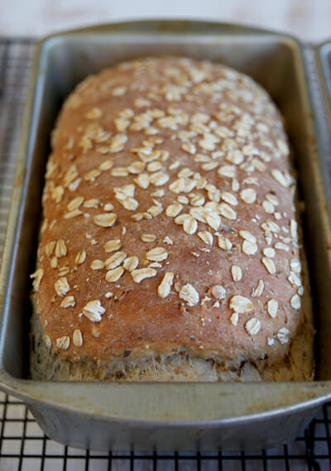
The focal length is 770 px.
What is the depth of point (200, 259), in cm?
34.4
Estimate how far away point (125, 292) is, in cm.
33.9
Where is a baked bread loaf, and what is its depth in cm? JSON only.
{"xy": [170, 233], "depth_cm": 35.3}
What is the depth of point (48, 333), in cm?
34.5
